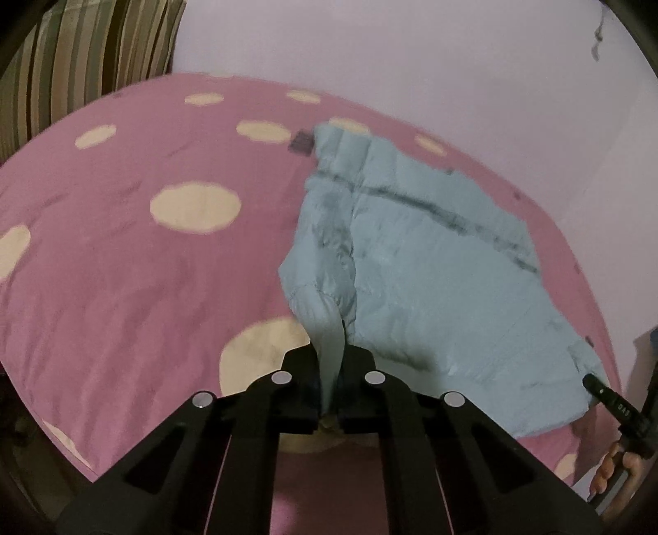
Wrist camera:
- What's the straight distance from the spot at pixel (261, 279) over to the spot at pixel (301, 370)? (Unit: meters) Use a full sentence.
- The spot at pixel (301, 370) lies at a distance from the spot at pixel (261, 279) of about 0.14 m.
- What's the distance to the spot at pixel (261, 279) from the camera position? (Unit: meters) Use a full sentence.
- The range from the camera to the spot at pixel (261, 279) is 0.21 m.
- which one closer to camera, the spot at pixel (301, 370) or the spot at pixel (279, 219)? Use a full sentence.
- Comparing the spot at pixel (301, 370) with the spot at pixel (279, 219), the nearer to the camera is the spot at pixel (301, 370).
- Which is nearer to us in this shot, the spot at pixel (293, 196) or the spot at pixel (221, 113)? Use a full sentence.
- Comparing the spot at pixel (293, 196) with the spot at pixel (221, 113), the nearer to the camera is the spot at pixel (293, 196).
